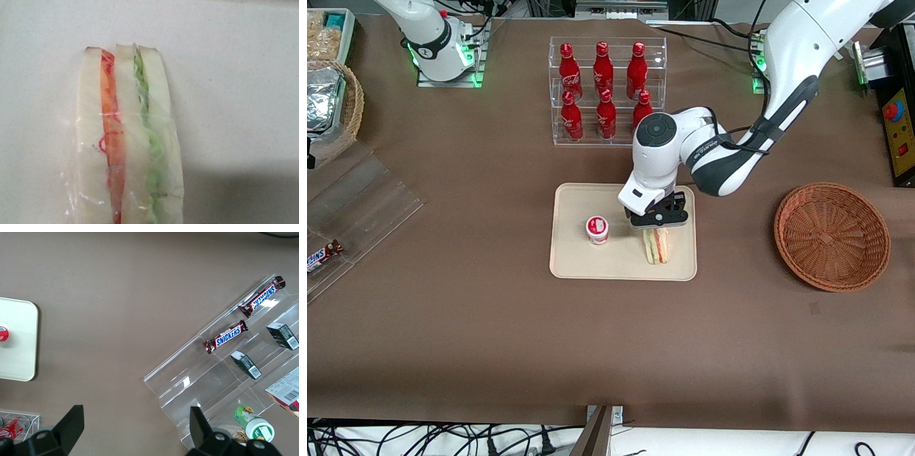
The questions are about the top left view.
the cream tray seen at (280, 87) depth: 21.6 centimeters
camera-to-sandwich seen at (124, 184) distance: 14.2 centimeters
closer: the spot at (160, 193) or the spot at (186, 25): the spot at (160, 193)
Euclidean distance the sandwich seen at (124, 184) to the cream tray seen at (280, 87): 12.6 centimeters
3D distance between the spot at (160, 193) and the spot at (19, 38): 14.1 centimeters
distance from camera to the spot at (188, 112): 21.7 centimeters
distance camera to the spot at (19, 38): 22.0 centimeters
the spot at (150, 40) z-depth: 21.8 centimeters
